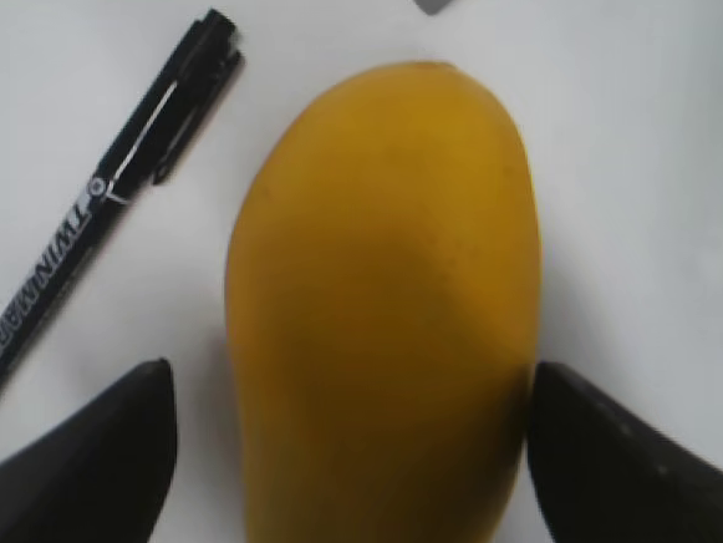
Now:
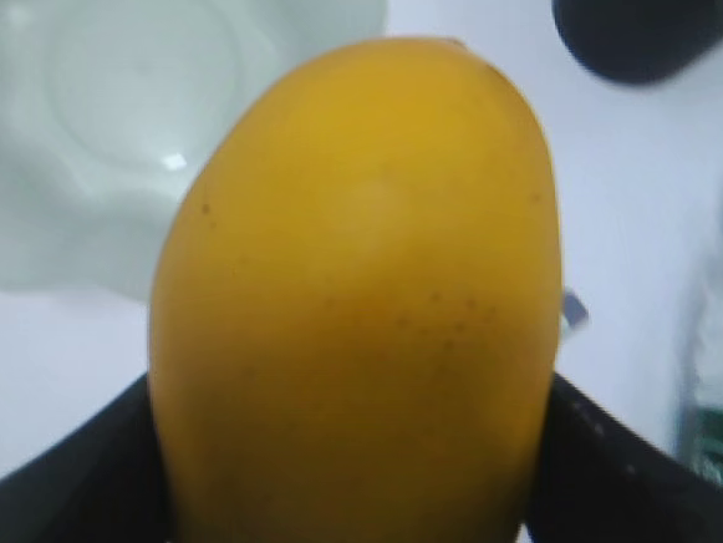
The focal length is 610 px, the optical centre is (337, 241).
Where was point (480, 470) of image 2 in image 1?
moved
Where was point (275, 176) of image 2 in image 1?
moved
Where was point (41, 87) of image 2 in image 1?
out of view
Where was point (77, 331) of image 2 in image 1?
out of view
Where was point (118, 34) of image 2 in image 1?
out of view
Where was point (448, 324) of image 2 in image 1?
moved
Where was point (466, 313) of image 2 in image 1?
moved
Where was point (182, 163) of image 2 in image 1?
out of view
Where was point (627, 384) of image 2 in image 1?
[714, 24]
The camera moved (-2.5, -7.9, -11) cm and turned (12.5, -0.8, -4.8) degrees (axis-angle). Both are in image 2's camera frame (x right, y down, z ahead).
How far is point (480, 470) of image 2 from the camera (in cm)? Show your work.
In image 1: it moved, so can't triangulate
Estimated depth ≈ 8.7 cm
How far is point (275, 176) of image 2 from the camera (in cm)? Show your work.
In image 1: it moved, so can't triangulate
Estimated depth ≈ 8.5 cm
